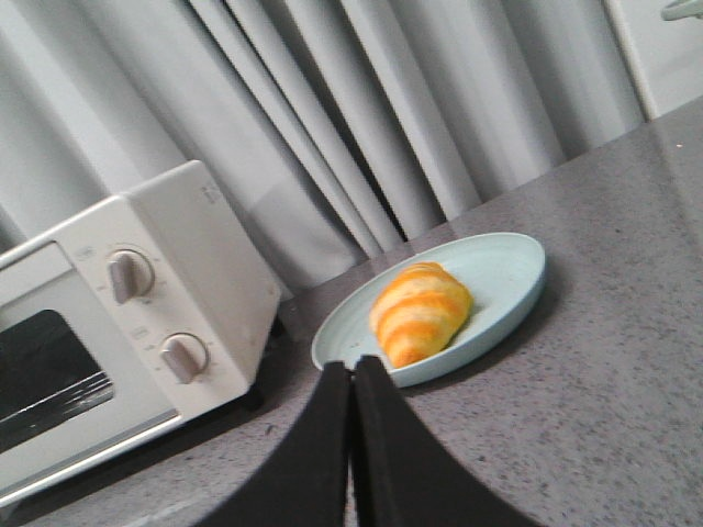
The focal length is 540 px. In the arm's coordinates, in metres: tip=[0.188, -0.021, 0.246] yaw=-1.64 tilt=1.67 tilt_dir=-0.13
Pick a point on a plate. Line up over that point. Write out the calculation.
Plate: pixel (504, 275)
Where the gripper would land: below the picture
Error right in the picture ≈ 0.078 m
Error up in the picture ≈ 0.319 m
Picture right, in the arm's axes = (cos(yaw), sin(yaw)) = (cos(-1.64), sin(-1.64)) = (-0.069, -0.998)
Picture up, in the arm's axes = (-sin(yaw), cos(yaw)) = (0.998, -0.069)
Move = error right · picture right + error up · picture up = 0.078 · (-0.069, -0.998) + 0.319 · (0.998, -0.069) = (0.313, -0.100) m
New position = tip + move = (0.188, -0.021) + (0.313, -0.100) = (0.501, -0.121) m
Length of the move = √(0.313² + (-0.100)²) = 0.329 m
Lined up already (within 0.02 m)? 0.329 ≥ 0.02, so no
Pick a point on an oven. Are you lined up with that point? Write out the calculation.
Oven: pixel (122, 318)
Where the gripper would land: below the picture
Error right in the picture ≈ -0.193 m
Error up in the picture ≈ 0.280 m
Picture right, in the arm's axes = (cos(yaw), sin(yaw)) = (cos(-1.64), sin(-1.64)) = (-0.069, -0.998)
Picture up, in the arm's axes = (-sin(yaw), cos(yaw)) = (0.998, -0.069)
Move = error right · picture right + error up · picture up = -0.193 · (-0.069, -0.998) + 0.280 · (0.998, -0.069) = (0.293, 0.173) m
New position = tip + move = (0.188, -0.021) + (0.293, 0.173) = (0.481, 0.152) m
Length of the move = √(0.293² + 0.173²) = 0.340 m
Lined up (within 0.02 m)? 0.340 ≥ 0.02, so no
